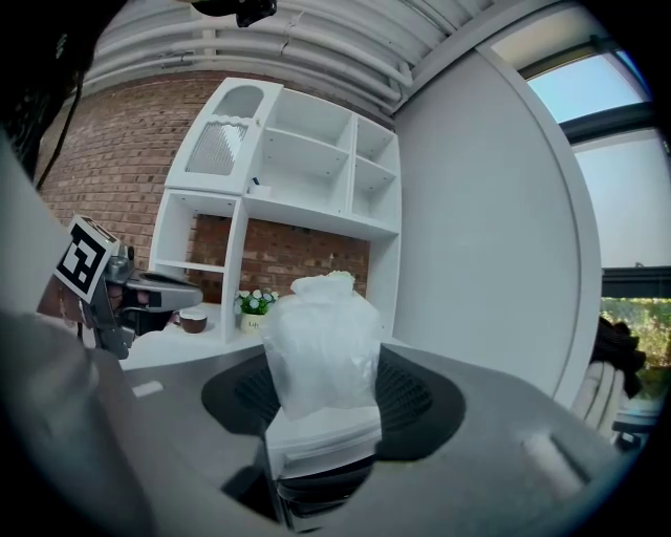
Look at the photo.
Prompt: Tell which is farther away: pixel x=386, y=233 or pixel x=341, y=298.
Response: pixel x=386, y=233

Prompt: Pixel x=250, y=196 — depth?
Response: approx. 18.8 inches

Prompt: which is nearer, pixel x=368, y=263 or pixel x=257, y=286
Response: pixel x=257, y=286

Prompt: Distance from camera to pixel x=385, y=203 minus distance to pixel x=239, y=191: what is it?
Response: approx. 14.5 inches

